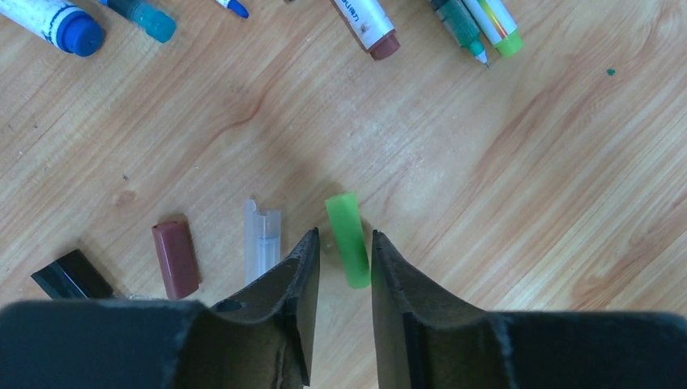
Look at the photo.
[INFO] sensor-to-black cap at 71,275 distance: 5.2 inches
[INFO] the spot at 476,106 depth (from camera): 5.9 inches
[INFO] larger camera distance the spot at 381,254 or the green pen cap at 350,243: the green pen cap at 350,243
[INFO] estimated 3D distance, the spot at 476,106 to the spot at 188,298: 5.9 inches
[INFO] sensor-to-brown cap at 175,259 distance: 5.5 inches
